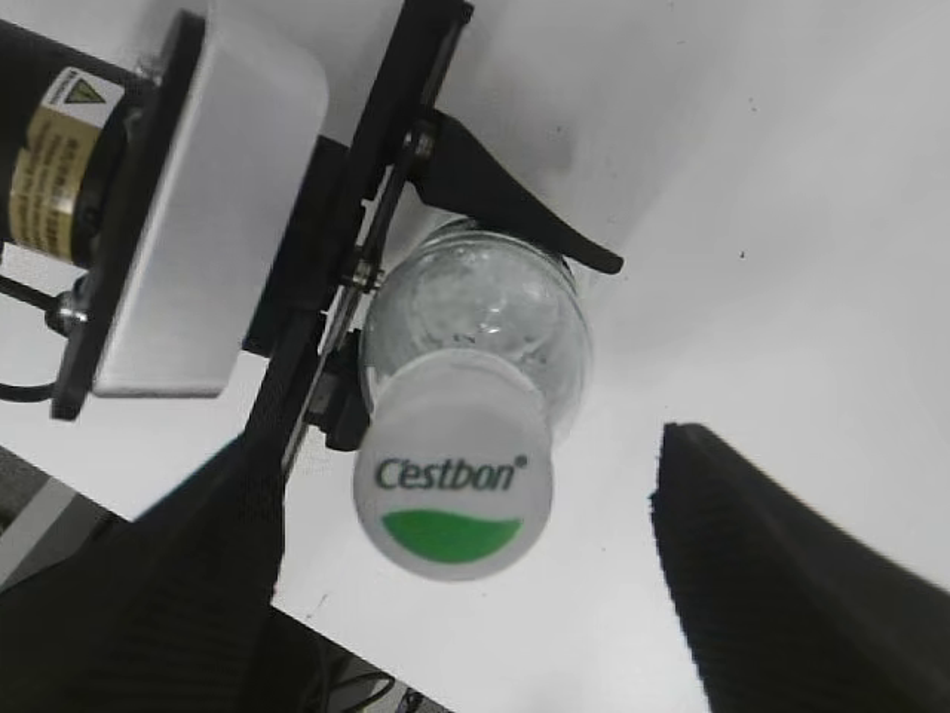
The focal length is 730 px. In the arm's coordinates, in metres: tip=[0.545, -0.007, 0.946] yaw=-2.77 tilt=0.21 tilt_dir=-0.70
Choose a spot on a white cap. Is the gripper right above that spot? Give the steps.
White cap: at (453, 483)
Spot straight below the gripper: (471, 481)
Offset right in the picture ~ -0.003 m
Offset up in the picture ~ 0.004 m
Picture right, in the arm's axes = (cos(yaw), sin(yaw)) = (cos(-2.77), sin(-2.77)) = (-0.932, -0.363)
Picture up, in the arm's axes = (-sin(yaw), cos(yaw)) = (0.363, -0.932)
Move = offset right * picture right + offset up * picture up = -0.003 * (-0.932, -0.363) + 0.004 * (0.363, -0.932) = (0.004, -0.003) m
New position = tip + move = (0.545, -0.007) + (0.004, -0.003) = (0.549, -0.010) m
Length of the move = sqrt(0.004**2 + (-0.003)**2) = 0.005 m
Lined up (within 0.02 m)? 0.005 < 0.02, so yes
